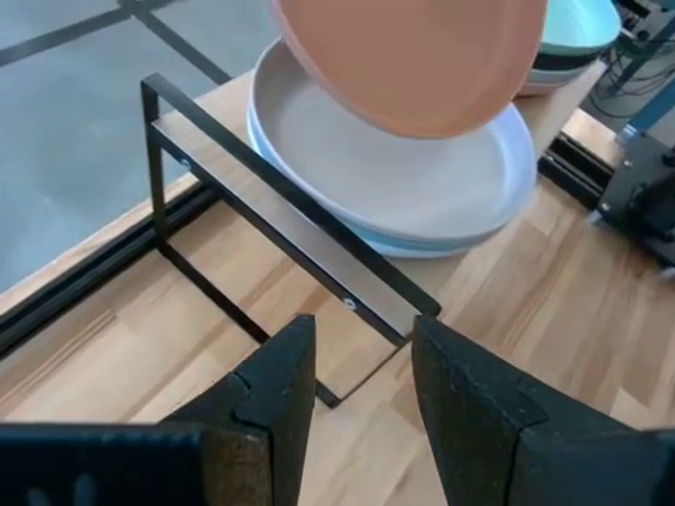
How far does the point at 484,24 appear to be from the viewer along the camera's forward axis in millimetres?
290

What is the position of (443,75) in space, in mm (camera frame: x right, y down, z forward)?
(61, -103, 265)

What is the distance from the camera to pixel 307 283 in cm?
41.4

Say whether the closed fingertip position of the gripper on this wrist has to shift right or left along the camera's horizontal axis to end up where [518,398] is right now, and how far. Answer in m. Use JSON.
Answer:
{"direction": "right", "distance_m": 0.018}

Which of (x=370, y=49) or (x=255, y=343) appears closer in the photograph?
(x=370, y=49)

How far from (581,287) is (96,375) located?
48.1 centimetres

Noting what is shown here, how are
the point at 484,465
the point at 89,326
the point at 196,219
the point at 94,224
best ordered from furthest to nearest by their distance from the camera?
1. the point at 94,224
2. the point at 196,219
3. the point at 89,326
4. the point at 484,465

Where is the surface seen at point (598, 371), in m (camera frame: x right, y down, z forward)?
(0.257, 0.117, 0.449)

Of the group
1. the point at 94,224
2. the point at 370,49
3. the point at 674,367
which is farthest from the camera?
the point at 94,224

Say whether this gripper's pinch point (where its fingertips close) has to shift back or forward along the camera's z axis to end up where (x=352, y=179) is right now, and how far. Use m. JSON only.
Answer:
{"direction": "forward", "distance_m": 0.178}

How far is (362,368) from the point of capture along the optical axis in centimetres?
38.6

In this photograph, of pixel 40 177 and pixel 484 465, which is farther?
pixel 40 177

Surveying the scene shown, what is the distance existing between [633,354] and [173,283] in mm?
460

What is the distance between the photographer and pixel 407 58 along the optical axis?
251 millimetres

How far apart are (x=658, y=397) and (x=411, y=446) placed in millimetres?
275

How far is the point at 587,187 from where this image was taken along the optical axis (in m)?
0.569

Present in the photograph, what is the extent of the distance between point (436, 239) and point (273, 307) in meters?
0.196

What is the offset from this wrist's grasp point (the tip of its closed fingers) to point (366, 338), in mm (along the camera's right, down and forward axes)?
(17, 55, 293)

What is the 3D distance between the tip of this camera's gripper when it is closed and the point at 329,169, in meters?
0.193

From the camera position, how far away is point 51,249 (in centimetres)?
121.3

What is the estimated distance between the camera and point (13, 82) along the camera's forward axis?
57.20 inches

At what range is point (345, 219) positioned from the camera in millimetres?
232

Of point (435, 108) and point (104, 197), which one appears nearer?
point (435, 108)

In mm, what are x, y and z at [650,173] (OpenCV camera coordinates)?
(401, -102, 586)

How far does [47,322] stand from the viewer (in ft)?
1.092

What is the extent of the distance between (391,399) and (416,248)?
18.4 cm

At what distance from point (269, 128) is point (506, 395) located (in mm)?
256
